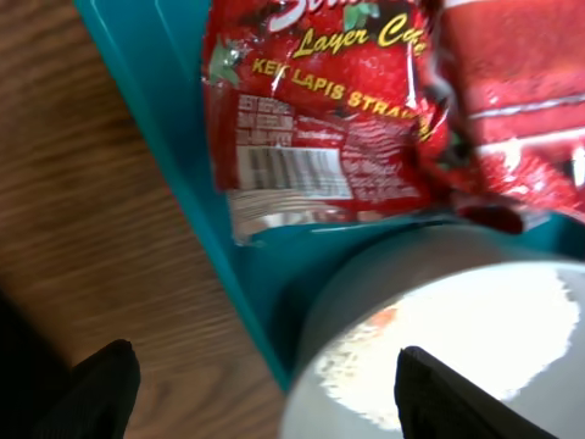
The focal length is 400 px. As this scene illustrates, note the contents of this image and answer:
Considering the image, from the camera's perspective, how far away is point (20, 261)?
0.142 metres

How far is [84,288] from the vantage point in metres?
0.149

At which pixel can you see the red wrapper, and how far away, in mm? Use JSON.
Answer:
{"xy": [401, 110], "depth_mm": 104}

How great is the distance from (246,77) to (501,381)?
0.509ft

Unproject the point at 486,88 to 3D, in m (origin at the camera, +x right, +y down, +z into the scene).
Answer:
(0.045, -0.031, 0.095)

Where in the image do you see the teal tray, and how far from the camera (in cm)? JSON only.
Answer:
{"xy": [182, 183], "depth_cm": 11.6}

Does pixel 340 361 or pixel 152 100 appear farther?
pixel 340 361

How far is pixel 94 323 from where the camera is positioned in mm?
156

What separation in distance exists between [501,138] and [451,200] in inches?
0.98

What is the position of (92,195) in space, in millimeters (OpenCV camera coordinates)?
(-70, -8, 133)

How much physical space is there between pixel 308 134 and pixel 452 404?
0.073 meters

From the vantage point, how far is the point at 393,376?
0.163 meters

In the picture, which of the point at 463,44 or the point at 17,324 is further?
the point at 17,324

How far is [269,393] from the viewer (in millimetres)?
179

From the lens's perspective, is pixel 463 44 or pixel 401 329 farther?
pixel 401 329

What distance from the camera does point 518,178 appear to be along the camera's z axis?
0.318 ft

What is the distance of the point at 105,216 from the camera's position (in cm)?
13.7

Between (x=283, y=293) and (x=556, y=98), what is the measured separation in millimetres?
102

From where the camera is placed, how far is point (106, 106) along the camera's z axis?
0.121 meters
